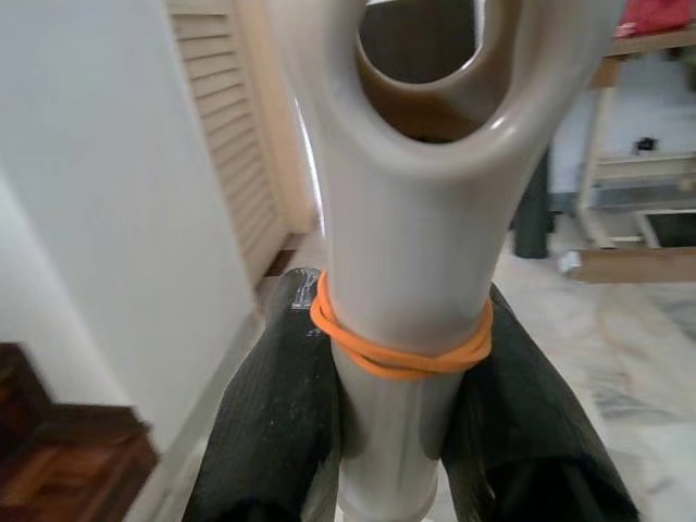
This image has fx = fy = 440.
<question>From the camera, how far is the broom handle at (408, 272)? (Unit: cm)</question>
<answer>Depth: 6.8 cm.</answer>
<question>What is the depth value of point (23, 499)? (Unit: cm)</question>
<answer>Point (23, 499) sits about 76.9 cm away.</answer>
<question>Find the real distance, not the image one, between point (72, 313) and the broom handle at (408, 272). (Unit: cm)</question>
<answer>Roughly 84.9 cm.</answer>
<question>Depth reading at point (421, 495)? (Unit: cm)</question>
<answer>8.7 cm from the camera.</answer>
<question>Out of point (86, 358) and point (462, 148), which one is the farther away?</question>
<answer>The more distant is point (86, 358).</answer>
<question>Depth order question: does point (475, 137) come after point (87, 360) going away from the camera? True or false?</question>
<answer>false</answer>
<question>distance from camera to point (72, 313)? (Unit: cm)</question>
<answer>75.7 cm from the camera.</answer>
